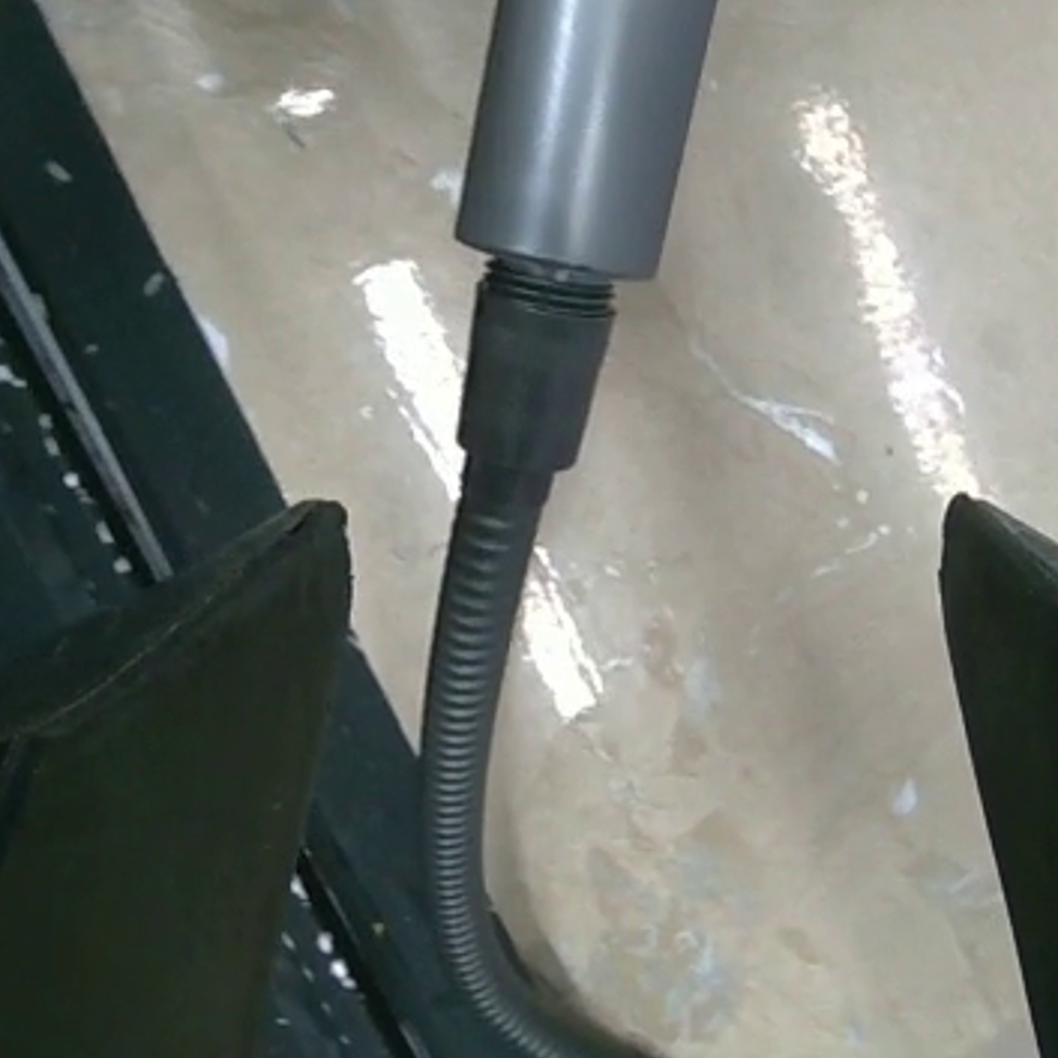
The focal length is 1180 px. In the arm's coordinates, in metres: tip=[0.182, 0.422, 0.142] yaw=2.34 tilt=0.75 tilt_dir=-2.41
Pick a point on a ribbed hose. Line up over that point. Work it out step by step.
Ribbed hose: pixel (499, 514)
Where the gripper would land: (632, 390)
Offset right in the picture ≈ -0.022 m
Offset up in the picture ≈ -0.007 m
Picture right, in the arm's axes = (cos(yaw), sin(yaw)) = (cos(2.34), sin(2.34)) = (-0.696, 0.718)
Picture up, in the arm's axes = (-sin(yaw), cos(yaw)) = (-0.718, -0.696)
Move = offset right × picture right + offset up × picture up = -0.022 × (-0.696, 0.718) + (-0.007) × (-0.718, -0.696) = (0.020, -0.011) m
New position = tip + move = (0.182, 0.422) + (0.020, -0.011) = (0.202, 0.411) m
Length of the move = √(0.020² + (-0.011)²) = 0.023 m
Lined up before the move (within 0.02 m)? 0.023 ≥ 0.02, so no
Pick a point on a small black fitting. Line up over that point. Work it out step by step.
Small black fitting: pixel (540, 337)
Where the gripper would land: (632, 390)
Offset right in the picture ≈ -0.015 m
Offset up in the picture ≈ 0.022 m
Picture right, in the arm's axes = (cos(yaw), sin(yaw)) = (cos(2.34), sin(2.34)) = (-0.696, 0.718)
Picture up, in the arm's axes = (-sin(yaw), cos(yaw)) = (-0.718, -0.696)
Move = offset right × picture right + offset up × picture up = -0.015 × (-0.696, 0.718) + 0.022 × (-0.718, -0.696) = (-0.005, -0.026) m
New position = tip + move = (0.182, 0.422) + (-0.005, -0.026) = (0.177, 0.396) m
Length of the move = √((-0.005)² + (-0.026)²) = 0.026 m
Lined up before the move (within 0.02 m)? 0.026 ≥ 0.02, so no
